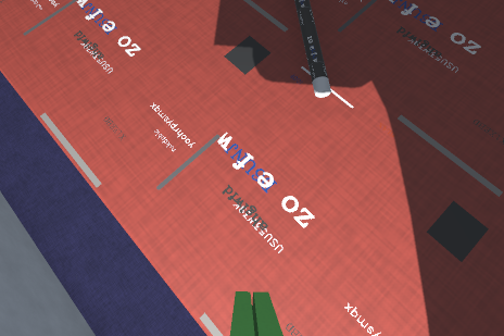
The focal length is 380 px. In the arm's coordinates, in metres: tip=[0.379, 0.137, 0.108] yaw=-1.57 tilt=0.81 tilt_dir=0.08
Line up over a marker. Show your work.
Marker: pixel (311, 39)
Spot straight below the gripper: (252, 302)
Gap right in the picture ≈ 0.052 m
Gap up in the picture ≈ 0.205 m
Picture right, in the arm's axes = (cos(yaw), sin(yaw)) = (cos(-1.57), sin(-1.57)) = (0.001, -1.000)
Picture up, in the arm's axes = (-sin(yaw), cos(yaw)) = (1.000, 0.001)
Move = gap right × picture right + gap up × picture up = 0.052 × (0.001, -1.000) + 0.205 × (1.000, 0.001) = (0.205, -0.052) m
Goal = tip + move = (0.379, 0.137) + (0.205, -0.052) = (0.584, 0.085) m
Length of the move = √(0.205² + (-0.052)²) = 0.211 m
Lined up before moving (within 0.02 m)? 0.211 ≥ 0.02, so no
